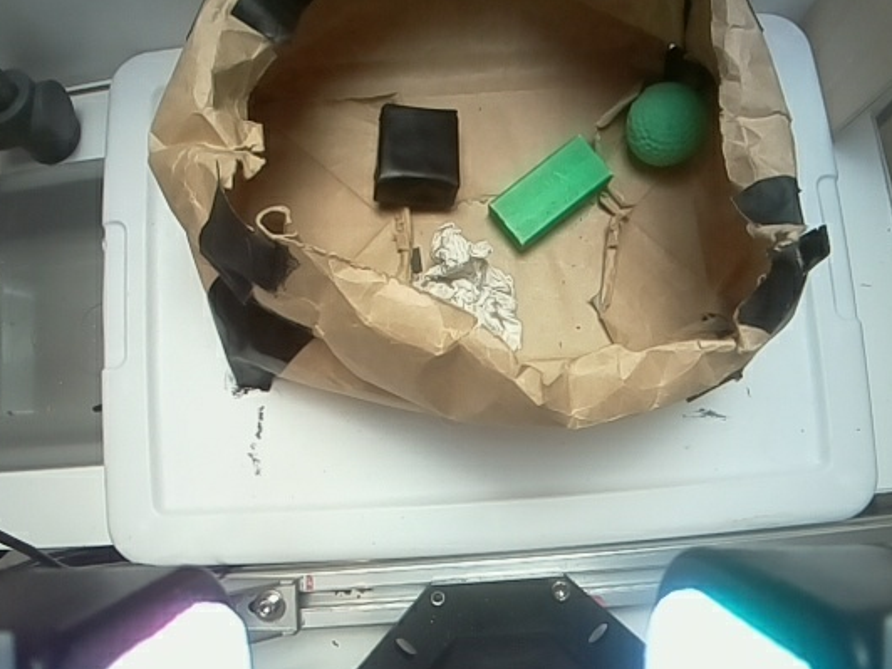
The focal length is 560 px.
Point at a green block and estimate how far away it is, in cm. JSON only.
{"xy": [549, 193], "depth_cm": 29.0}
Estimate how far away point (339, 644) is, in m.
0.287
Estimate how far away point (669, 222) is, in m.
0.299
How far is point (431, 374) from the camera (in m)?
0.194
